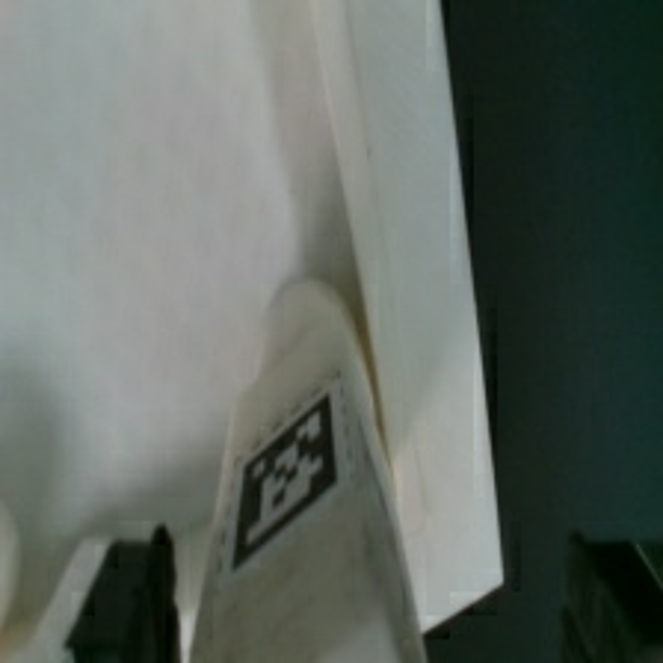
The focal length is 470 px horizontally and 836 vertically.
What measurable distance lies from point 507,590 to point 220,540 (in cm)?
12.8

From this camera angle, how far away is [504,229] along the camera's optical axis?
150 millimetres

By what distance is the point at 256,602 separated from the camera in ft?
0.240

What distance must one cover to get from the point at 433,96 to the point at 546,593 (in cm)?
12.5

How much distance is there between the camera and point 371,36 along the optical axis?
10.7 cm

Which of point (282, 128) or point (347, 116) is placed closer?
point (347, 116)

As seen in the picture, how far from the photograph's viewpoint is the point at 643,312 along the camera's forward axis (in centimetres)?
16.0

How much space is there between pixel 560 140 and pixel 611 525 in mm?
87

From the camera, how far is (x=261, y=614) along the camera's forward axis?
0.232ft

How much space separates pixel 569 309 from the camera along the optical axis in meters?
0.157

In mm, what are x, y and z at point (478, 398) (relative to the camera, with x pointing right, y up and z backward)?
(39, -11, -127)

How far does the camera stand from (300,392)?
0.342 ft

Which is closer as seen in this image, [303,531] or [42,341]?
[303,531]

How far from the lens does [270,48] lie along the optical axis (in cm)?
13.0

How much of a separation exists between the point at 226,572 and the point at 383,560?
1.18 inches

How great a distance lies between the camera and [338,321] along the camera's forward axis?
12.9cm

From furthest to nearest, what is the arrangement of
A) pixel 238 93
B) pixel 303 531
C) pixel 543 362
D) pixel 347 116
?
1. pixel 543 362
2. pixel 238 93
3. pixel 347 116
4. pixel 303 531

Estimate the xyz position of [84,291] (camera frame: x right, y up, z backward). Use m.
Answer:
(-0.075, 0.006, -0.139)

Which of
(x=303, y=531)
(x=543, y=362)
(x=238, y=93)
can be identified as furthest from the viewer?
(x=543, y=362)

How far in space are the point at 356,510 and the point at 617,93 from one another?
0.409 ft

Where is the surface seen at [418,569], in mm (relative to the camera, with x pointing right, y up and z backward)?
(24, -40, -137)

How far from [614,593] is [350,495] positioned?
0.137 ft

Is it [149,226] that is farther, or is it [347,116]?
[149,226]
